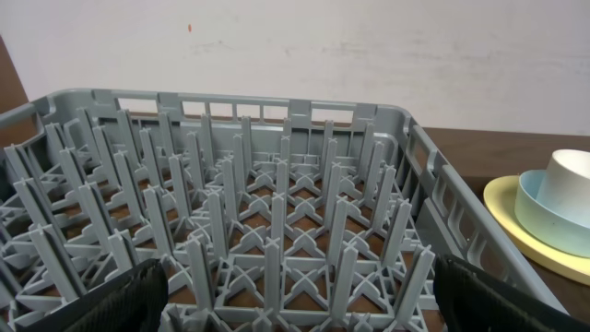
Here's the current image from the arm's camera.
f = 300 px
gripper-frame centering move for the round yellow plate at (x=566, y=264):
right 11 inches / down 6 inches
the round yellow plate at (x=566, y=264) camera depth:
12 inches
